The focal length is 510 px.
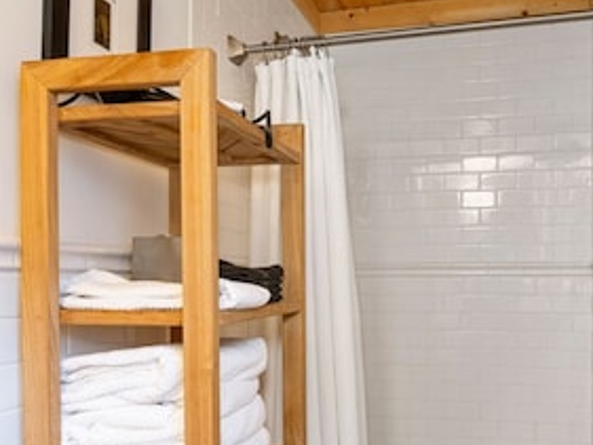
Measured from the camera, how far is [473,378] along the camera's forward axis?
1862 millimetres

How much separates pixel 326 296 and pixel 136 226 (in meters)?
0.52

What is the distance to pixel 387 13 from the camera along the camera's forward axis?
7.02 feet

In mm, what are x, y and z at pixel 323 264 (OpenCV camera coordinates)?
(95, 124, 1453)

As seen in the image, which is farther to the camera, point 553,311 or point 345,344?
point 553,311

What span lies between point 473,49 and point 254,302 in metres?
1.52

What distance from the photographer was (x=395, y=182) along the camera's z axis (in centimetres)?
206

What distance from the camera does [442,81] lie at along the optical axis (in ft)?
6.64

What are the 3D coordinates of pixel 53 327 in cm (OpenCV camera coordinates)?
(-35, 17, 89)

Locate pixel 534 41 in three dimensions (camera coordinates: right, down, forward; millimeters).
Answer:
(931, -700, 1882)

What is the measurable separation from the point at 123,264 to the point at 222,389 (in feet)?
1.22

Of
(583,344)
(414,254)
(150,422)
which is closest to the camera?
(150,422)

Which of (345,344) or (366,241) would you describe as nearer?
(345,344)

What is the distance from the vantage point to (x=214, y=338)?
0.81 m

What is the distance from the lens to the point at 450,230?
1.95 metres

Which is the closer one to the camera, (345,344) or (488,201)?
(345,344)

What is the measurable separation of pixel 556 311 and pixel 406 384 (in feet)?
2.19

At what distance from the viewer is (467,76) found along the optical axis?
199 centimetres

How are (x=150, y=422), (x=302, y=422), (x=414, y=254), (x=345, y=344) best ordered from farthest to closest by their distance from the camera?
1. (x=414, y=254)
2. (x=345, y=344)
3. (x=302, y=422)
4. (x=150, y=422)

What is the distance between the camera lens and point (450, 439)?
73.5 inches

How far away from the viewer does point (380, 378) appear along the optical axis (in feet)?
6.58

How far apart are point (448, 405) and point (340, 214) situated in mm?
986

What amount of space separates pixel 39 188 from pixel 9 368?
0.28 m
